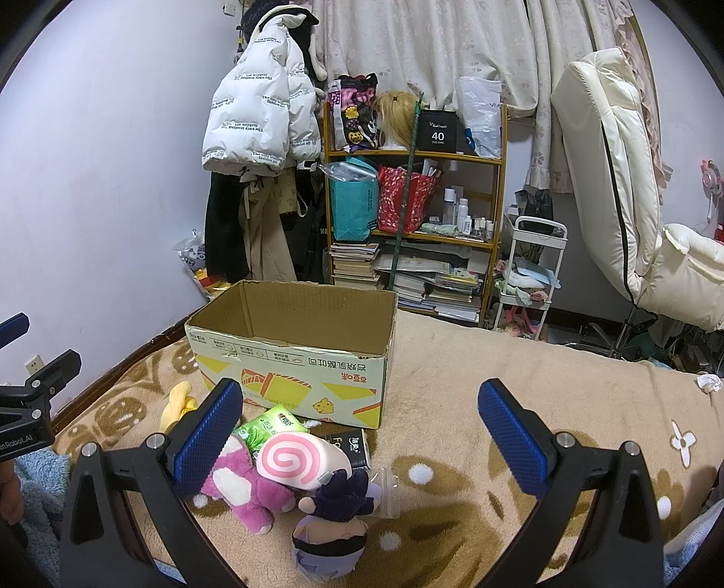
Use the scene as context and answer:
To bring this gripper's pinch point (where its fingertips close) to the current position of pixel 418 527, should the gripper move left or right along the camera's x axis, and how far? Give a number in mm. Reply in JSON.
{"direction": "right", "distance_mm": 54}

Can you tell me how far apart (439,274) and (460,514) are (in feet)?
3.227

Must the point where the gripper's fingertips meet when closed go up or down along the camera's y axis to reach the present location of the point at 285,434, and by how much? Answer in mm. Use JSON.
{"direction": "down", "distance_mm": 88}

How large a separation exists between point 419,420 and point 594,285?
134.9 centimetres

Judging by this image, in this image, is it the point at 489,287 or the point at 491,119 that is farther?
the point at 489,287

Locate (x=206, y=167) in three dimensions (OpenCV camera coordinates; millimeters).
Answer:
(-481, -416, 703)

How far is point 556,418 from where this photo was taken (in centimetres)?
29.0

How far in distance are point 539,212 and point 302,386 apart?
852 mm

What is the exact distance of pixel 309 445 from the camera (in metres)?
0.213

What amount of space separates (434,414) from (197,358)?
0.311 metres

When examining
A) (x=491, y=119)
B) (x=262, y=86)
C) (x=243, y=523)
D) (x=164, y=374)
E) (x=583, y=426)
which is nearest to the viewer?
(x=243, y=523)

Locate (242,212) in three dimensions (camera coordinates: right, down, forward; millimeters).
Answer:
(-471, -349, 1007)

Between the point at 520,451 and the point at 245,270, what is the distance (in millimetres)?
1194

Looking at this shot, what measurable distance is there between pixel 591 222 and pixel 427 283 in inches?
28.31

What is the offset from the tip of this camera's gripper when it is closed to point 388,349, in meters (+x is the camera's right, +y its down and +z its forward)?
(0.026, 0.011, 0.139)

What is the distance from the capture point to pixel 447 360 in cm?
41.6

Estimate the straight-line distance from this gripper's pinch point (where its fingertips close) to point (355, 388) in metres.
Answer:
0.154

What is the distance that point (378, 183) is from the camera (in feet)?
3.293

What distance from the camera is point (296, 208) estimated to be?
113.0cm

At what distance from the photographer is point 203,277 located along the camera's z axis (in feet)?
3.506

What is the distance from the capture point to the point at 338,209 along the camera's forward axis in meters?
1.036

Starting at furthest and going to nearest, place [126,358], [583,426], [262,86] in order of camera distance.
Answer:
1. [126,358]
2. [262,86]
3. [583,426]

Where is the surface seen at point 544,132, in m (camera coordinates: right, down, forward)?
(0.741, -0.675, 0.790)

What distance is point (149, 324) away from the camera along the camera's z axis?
3.251 feet

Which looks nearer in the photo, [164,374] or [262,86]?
[164,374]

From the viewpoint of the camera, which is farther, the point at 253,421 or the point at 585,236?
the point at 585,236

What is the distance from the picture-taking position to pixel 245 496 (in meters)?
0.195
